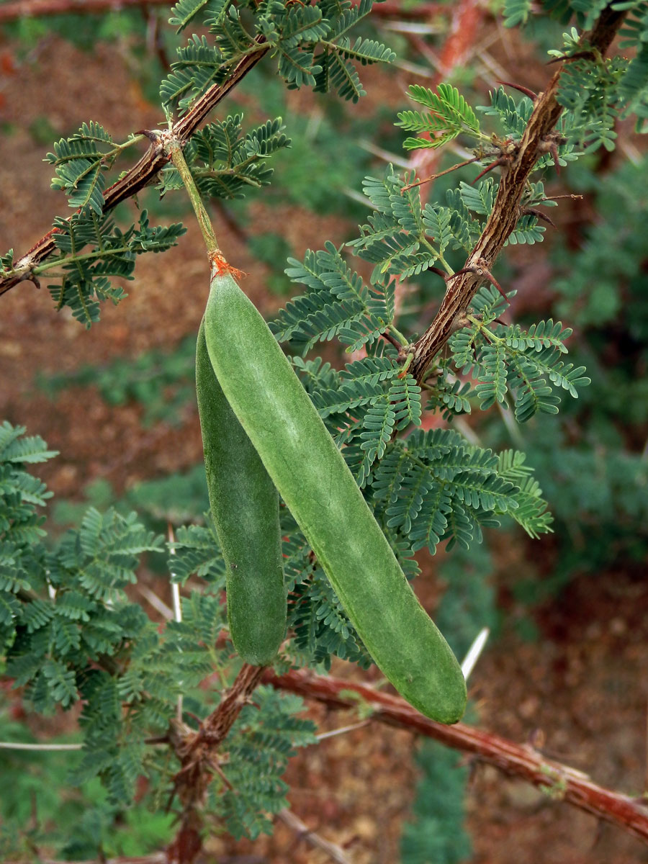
> Which of these is closer to the viewer: the thorn pair at (480, 272) or the surface at (58, 645)?
The thorn pair at (480, 272) is nearer.
> Which of these is closer to the viewer: the surface at (108, 567) or the thorny branch at (505, 206)?
The thorny branch at (505, 206) is nearer.
> Which of these is closer to the viewer: the green seed pod at (329, 505) or the surface at (106, 712)?
The green seed pod at (329, 505) is nearer.
> What distance separates the surface at (356, 51) from the camera in centimetres?
About 22.1 centimeters from the camera.
> Length of the straight line joining the thorn pair at (480, 272) and the thorny branch at (505, 206) in centimetres?
About 1.2 centimeters, straight-line.
